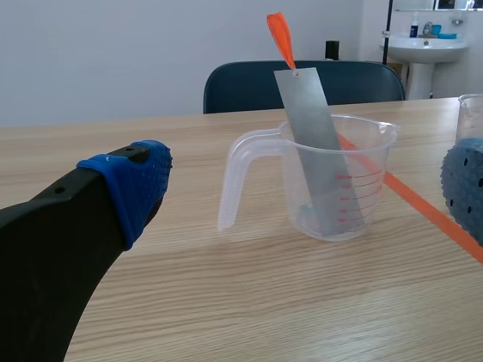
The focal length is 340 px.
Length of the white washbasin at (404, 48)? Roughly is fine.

About 0.5 metres.

